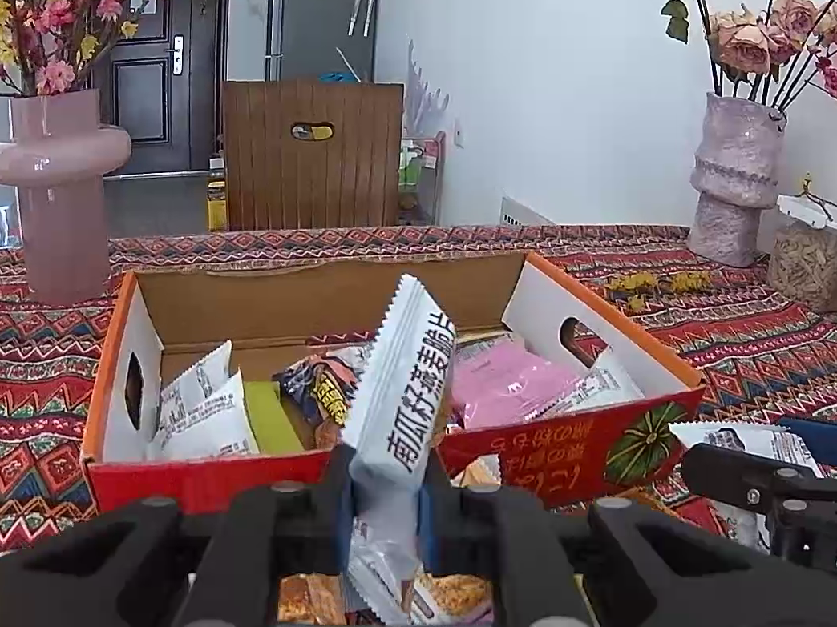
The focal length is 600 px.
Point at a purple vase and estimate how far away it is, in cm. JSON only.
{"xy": [735, 179], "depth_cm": 70.4}
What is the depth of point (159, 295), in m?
0.42
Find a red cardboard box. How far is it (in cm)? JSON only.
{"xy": [200, 477], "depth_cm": 23.1}
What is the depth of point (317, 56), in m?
2.92
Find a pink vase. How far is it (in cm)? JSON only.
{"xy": [61, 194], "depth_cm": 48.5}
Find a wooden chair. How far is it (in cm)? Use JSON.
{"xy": [313, 156], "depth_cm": 125.0}
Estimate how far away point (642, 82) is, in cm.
110.1
